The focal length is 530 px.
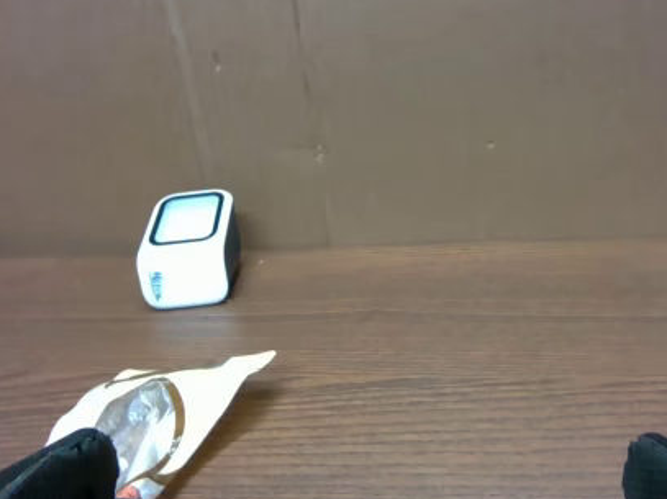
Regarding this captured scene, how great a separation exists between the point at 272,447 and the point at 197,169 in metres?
0.40

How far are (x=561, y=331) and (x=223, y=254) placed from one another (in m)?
0.33

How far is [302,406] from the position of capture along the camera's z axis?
0.39 meters

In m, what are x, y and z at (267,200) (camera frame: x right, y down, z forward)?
(-0.078, -0.059, 0.651)

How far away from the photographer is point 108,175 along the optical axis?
69.2 cm

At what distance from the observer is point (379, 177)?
1.986ft

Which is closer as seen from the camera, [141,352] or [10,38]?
[141,352]

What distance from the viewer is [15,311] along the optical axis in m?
0.61

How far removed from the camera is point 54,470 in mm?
80

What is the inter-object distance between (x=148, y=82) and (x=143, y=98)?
21 millimetres

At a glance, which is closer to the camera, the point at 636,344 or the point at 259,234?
the point at 636,344

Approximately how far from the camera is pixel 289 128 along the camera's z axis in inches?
23.96

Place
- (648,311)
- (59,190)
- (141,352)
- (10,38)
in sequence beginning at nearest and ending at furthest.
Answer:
(648,311), (141,352), (10,38), (59,190)

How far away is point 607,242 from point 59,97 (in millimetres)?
659

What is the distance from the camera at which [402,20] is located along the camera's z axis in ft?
1.75

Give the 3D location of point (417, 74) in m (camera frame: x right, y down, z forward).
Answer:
(0.087, -0.182, 0.550)

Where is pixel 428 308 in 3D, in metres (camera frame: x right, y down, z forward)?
(0.089, 0.055, 0.490)

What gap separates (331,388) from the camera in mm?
401

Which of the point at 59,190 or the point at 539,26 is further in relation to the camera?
the point at 59,190

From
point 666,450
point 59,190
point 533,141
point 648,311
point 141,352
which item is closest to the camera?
point 666,450

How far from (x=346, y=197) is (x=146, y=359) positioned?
11.03 inches

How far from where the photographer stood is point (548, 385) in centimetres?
36.8

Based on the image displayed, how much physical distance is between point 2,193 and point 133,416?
545 mm
